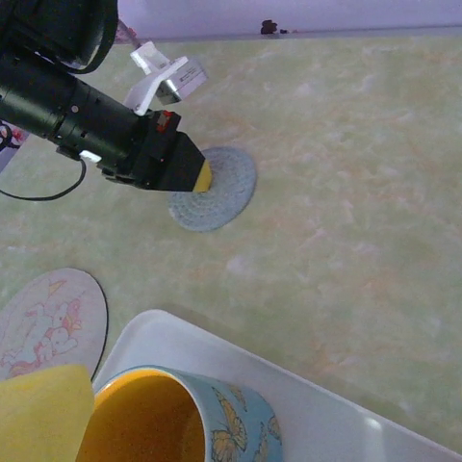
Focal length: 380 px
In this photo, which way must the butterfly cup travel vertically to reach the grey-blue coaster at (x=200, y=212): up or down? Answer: Up.
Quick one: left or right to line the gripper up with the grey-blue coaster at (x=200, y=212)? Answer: Left.
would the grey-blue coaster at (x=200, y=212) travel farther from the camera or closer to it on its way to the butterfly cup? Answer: Closer.
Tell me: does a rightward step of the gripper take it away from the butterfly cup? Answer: Yes.
